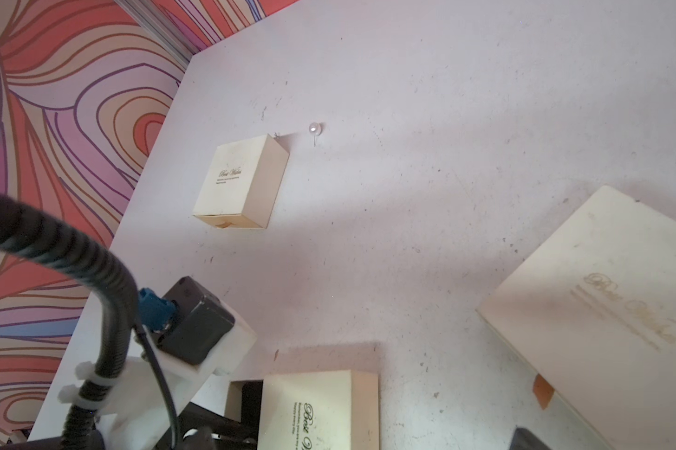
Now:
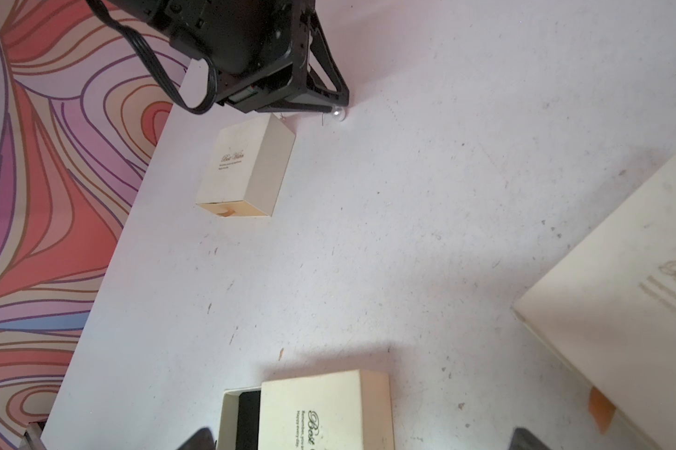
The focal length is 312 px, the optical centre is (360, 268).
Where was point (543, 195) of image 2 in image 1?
[504, 217]
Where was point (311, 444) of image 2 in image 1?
[305, 432]
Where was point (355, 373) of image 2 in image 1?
[347, 373]
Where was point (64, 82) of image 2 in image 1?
[58, 93]
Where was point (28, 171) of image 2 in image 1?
[19, 179]
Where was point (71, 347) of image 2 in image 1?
[59, 354]
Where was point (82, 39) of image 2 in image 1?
[79, 50]
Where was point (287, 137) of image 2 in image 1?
[281, 155]
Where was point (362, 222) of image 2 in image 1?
[351, 236]
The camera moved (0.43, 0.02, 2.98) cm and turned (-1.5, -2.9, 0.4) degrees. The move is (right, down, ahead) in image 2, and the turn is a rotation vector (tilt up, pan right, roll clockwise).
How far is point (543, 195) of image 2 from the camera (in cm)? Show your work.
In image 1: (504, 217)
Lens distortion: small
Without the rotation = (504, 217) rotated by (1.5, 2.9, -0.4) degrees = (524, 206)
Shift in x = 524 - 543 = -19 px
Pixels from centre = 524 - 360 = 164 px
Depth = (focal length * move right - pixels from centre * move ahead) / shift = (312 * 0.43 - 164 * 2.98) / (-19) = (134.16 - 488.72) / (-19) = -354.56 / (-19) = 18.7 cm
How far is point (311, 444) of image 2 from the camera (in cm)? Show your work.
In image 1: (305, 432)
Lens distortion: small, but non-square pixels can throw off triangulation
Depth by eye ≈ 18.4 cm
